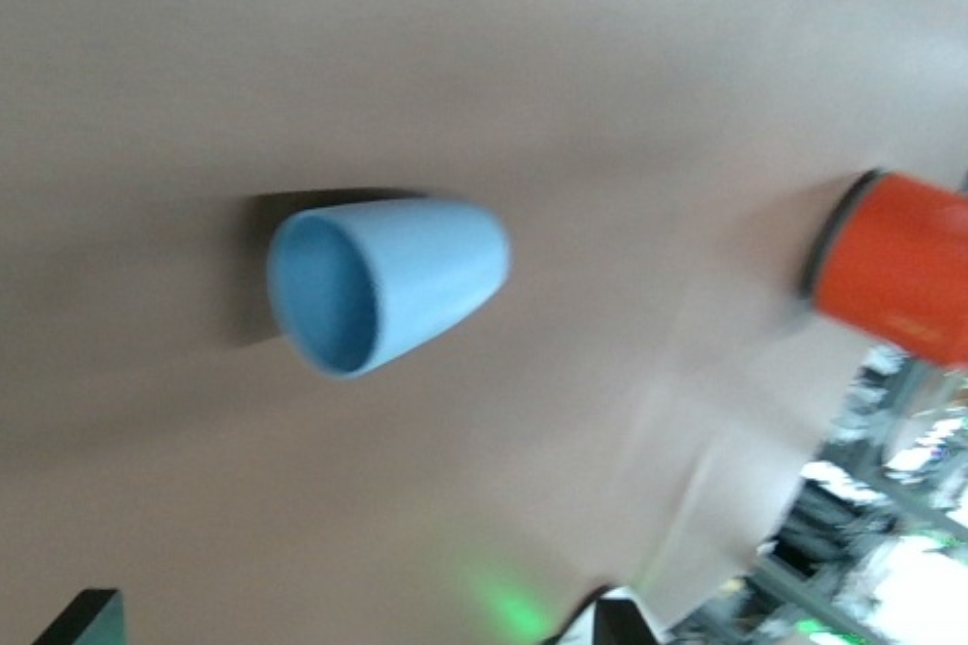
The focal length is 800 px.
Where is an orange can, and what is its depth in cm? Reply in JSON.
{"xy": [934, 270], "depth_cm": 79.2}
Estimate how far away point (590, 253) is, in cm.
56.8
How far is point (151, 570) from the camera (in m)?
0.424
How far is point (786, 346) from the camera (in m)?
0.974
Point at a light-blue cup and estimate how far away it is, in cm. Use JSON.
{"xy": [377, 278], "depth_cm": 33.5}
